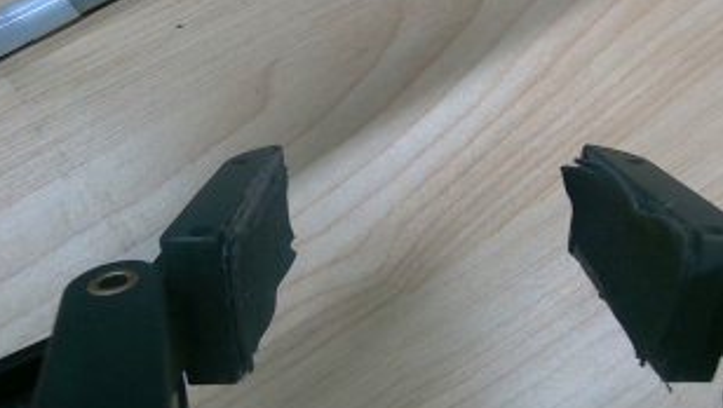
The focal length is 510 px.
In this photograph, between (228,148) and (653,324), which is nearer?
(653,324)

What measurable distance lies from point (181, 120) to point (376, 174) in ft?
0.206

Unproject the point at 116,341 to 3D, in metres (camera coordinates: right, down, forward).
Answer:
(-0.030, 0.017, 0.065)

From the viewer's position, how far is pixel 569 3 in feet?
0.572

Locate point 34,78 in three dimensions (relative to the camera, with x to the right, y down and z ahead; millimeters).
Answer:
(-102, -39, 166)

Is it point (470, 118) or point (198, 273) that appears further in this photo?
point (470, 118)

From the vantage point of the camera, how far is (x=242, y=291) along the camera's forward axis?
0.082 meters

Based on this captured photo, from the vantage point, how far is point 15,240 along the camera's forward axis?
0.501 feet

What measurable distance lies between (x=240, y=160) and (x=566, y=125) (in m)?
0.109

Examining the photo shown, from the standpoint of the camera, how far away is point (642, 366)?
0.467 feet

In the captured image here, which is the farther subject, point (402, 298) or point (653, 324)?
point (402, 298)

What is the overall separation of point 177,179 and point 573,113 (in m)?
0.127

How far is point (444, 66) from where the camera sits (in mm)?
167

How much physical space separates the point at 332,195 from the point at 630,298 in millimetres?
92

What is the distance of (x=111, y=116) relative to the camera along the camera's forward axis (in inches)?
6.40

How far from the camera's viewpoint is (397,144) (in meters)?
0.160

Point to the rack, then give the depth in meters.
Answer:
(3, 15), 0.159 meters

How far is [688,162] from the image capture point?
15.9 cm
